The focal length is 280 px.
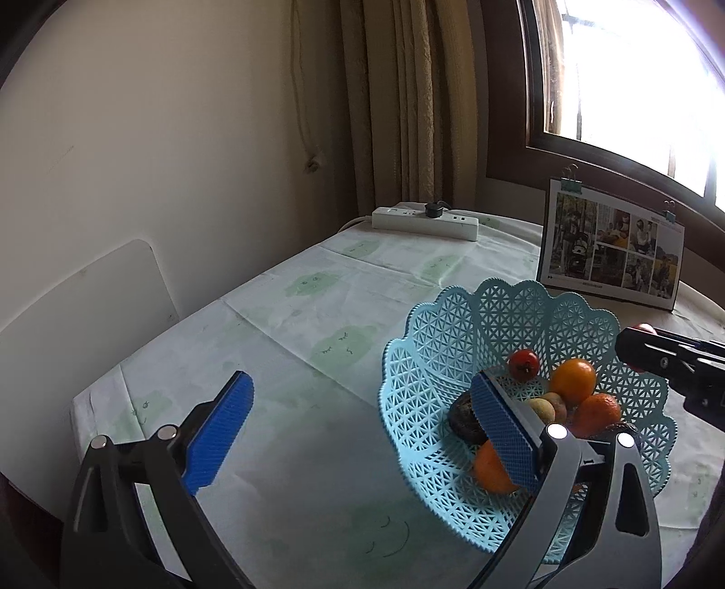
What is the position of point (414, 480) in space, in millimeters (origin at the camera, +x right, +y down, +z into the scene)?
(23, 78, 98)

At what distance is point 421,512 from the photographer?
120 millimetres

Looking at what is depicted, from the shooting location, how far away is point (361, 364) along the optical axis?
0.22 meters

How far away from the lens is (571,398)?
5.60 inches

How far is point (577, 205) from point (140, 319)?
2.554 ft

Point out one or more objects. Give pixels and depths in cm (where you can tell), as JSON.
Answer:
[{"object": "tablecloth", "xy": [316, 290], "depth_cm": 32.0}, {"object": "brownish round fruit", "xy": [542, 409]}, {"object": "smaller tomato", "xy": [524, 364], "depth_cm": 17.7}]

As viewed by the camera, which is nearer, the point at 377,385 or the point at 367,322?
the point at 377,385

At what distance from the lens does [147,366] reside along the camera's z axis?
0.22 meters

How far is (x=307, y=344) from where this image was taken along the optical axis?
24.6cm

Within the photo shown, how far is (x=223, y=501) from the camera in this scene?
12.3cm

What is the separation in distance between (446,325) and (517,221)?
1.288ft

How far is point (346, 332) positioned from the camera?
0.26 m

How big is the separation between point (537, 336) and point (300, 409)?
20.3 centimetres

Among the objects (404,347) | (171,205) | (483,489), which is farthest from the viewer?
(171,205)

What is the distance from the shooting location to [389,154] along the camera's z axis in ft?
2.31

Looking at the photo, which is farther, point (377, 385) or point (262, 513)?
point (377, 385)

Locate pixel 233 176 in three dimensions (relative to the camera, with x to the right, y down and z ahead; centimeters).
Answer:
(-28.4, -27.2, 54.0)

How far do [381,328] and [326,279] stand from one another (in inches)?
4.48
